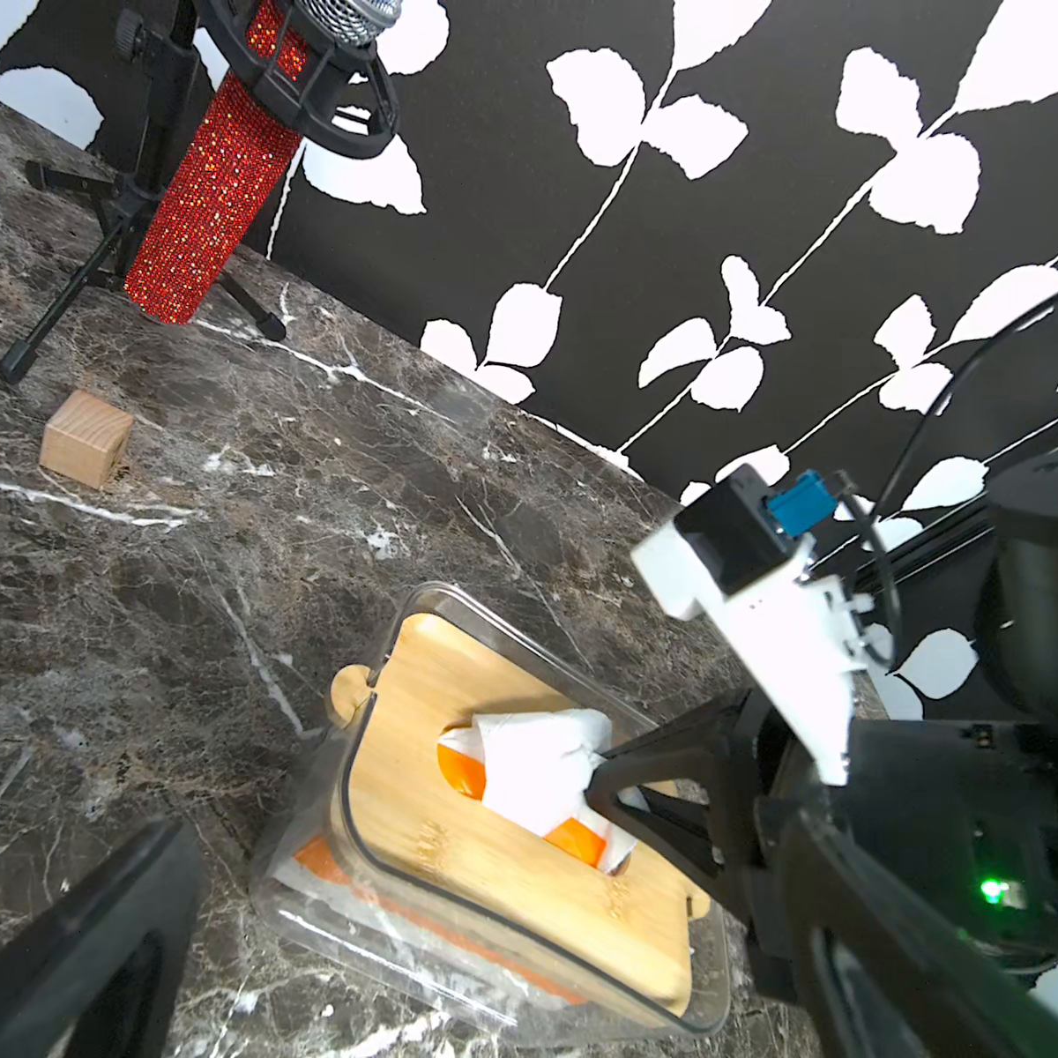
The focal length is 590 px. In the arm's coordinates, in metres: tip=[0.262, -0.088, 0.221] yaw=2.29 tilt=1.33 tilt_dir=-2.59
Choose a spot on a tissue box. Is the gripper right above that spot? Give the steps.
Tissue box: at (400, 879)
Going straight down, the gripper lands at: (160, 1032)
Error right in the image ≈ 0.044 m
Error up in the image ≈ 0.032 m
Image right, in the arm's axes = (cos(yaw), sin(yaw)) = (cos(2.29), sin(2.29)) = (-0.659, 0.752)
Image up, in the arm's axes = (-sin(yaw), cos(yaw)) = (-0.752, -0.659)
Move = error right × image right + error up × image up = 0.044 × (-0.659, 0.752) + 0.032 × (-0.752, -0.659) = (-0.053, 0.012) m
Goal = tip + move = (0.262, -0.088) + (-0.053, 0.012) = (0.209, -0.076) m
Length of the move = √((-0.053)² + 0.012²) = 0.054 m
Lined up (within 0.02 m)? 0.054 ≥ 0.02, so no
